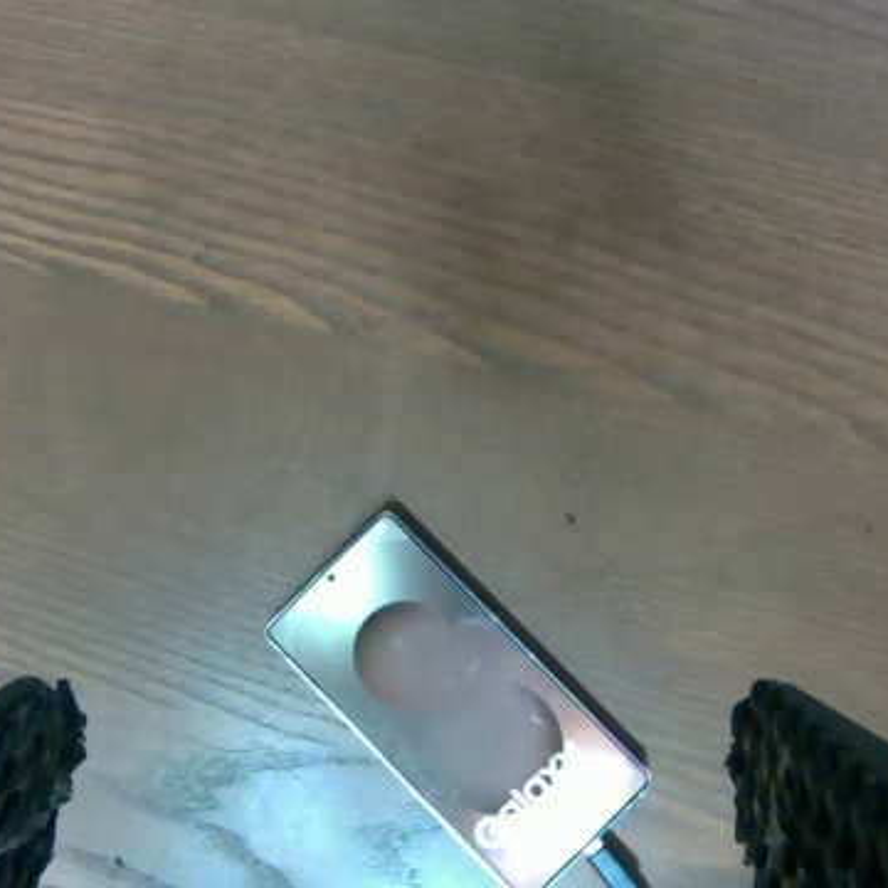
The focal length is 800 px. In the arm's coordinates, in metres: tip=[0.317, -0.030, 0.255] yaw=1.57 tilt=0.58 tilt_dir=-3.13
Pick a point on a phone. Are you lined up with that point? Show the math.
Phone: pixel (405, 645)
Where the gripper would land: (407, 597)
Gap right in the picture ≈ 0.000 m
Gap up in the picture ≈ -0.021 m
Picture right, in the arm's axes = (cos(yaw), sin(yaw)) = (cos(1.57), sin(1.57)) = (0.001, 1.000)
Picture up, in the arm's axes = (-sin(yaw), cos(yaw)) = (-1.000, 0.001)
Move = gap right × picture right + gap up × picture up = 0.000 × (0.001, 1.000) + (-0.021) × (-1.000, 0.001) = (0.021, 0.000) m
Goal = tip + move = (0.317, -0.030) + (0.021, 0.000) = (0.338, -0.030) m
Distance to move = √(0.021² + 0.000²) = 0.021 m
Lined up (within 0.02 m)? 0.021 ≥ 0.02, so no
